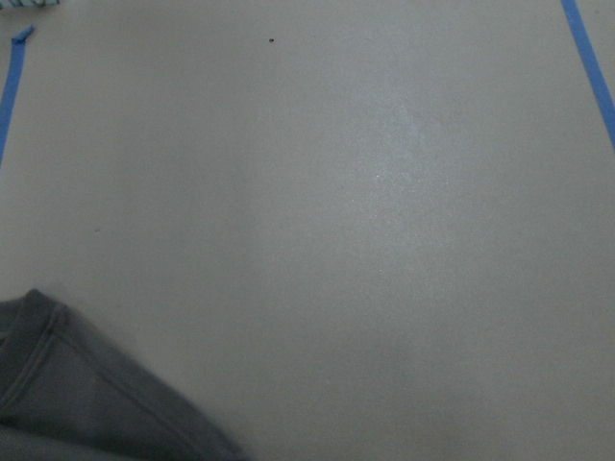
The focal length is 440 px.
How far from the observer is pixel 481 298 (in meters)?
0.247

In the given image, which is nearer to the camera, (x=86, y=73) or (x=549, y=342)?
(x=549, y=342)

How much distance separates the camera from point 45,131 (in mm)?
300

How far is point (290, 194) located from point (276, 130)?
0.158 ft

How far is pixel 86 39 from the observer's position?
32.9 cm

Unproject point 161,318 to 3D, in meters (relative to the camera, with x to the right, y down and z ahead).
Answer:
(-0.083, 0.050, 0.250)

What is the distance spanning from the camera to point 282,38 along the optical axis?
0.322m

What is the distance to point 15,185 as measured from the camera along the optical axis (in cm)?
28.6

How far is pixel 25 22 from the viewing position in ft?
1.103

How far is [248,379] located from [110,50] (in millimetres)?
255

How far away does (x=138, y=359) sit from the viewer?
24.2 centimetres

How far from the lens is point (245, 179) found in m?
0.280

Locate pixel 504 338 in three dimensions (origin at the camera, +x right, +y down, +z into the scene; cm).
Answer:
(10.5, 5.9, 23.9)

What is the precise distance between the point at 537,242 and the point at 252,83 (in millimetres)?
210

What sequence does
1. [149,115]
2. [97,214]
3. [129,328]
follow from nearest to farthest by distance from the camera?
[129,328]
[97,214]
[149,115]

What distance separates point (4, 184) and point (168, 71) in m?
0.131

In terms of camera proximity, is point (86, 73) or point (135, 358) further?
point (86, 73)

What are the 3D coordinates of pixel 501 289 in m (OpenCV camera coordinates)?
(0.108, 0.034, 0.249)

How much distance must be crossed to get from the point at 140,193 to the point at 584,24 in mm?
329

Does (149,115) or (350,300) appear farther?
(149,115)

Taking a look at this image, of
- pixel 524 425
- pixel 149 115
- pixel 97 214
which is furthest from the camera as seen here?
pixel 149 115

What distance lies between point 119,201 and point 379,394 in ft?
0.631

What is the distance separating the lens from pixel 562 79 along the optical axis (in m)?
0.299
